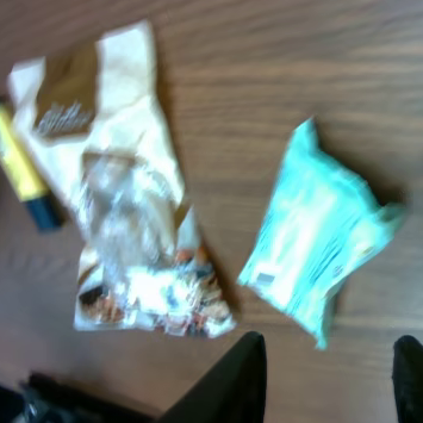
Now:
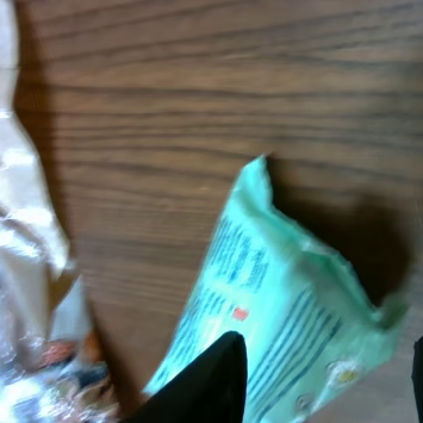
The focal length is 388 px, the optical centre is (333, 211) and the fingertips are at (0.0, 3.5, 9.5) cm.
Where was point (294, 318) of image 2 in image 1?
[329, 217]
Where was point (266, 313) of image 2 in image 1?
[313, 220]
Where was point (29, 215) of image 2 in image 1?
[160, 167]
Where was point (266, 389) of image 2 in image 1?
[316, 266]
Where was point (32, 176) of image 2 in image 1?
[162, 142]
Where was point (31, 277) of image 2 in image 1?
[163, 208]
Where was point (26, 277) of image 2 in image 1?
[160, 208]
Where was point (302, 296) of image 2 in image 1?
[333, 202]
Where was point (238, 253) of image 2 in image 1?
[295, 183]
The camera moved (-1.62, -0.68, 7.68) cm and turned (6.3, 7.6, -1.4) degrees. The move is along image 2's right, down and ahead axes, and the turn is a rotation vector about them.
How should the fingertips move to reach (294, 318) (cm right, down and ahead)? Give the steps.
Same point in image 1: (329, 217)
Lens distortion: small
Without the rotation = (329, 217) rotated by (-6.3, -7.6, 1.4) degrees = (276, 260)
Disparity in y = 260 - 318 = -58 px
Pixels from centre = 260 - 211 = 49 px
Depth = (focal length · move down - pixels from centre · move ahead) / disparity = (388 · (-0.68) - 49 · 7.68) / (-58) = (-263.84 - 376.32) / (-58) = -640.16 / (-58) = 11.0 cm
Right of the camera = (x - centre x) · depth / focal length = (294 - 333) · 11.0 / 388 = -1.1 cm
Down from the camera = (y - centre y) · depth / focal length = (318 - 211) · 11.0 / 388 = 3.0 cm
From the fingertips = (right, down, depth) - fingertips = (-1.1, 3.0, 11.0) - (0.0, 3.5, 9.5) = (-1.1, -0.5, 1.5) cm
Between the fingers? no
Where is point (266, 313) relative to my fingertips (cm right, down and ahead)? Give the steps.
Same point in image 1: (313, 220)
Lens distortion: small
Without the rotation = (313, 220) rotated by (-6.3, -7.6, 1.4) degrees = (260, 262)
Disparity in y = 262 - 313 = -51 px
Pixels from centre = 262 - 211 = 51 px
Depth = (focal length · move down - pixels from centre · move ahead) / disparity = (388 · (-0.68) - 51 · 7.68) / (-51) = (-263.84 - 391.68) / (-51) = -655.52 / (-51) = 12.9 cm
Right of the camera = (x - centre x) · depth / focal length = (266 - 333) · 12.9 / 388 = -2.2 cm
Down from the camera = (y - centre y) · depth / focal length = (313 - 211) · 12.9 / 388 = 3.4 cm
From the fingertips = (right, down, depth) - fingertips = (-2.2, 3.4, 12.9) - (0.0, 3.5, 9.5) = (-2.2, -0.1, 3.4) cm
Between the fingers? no
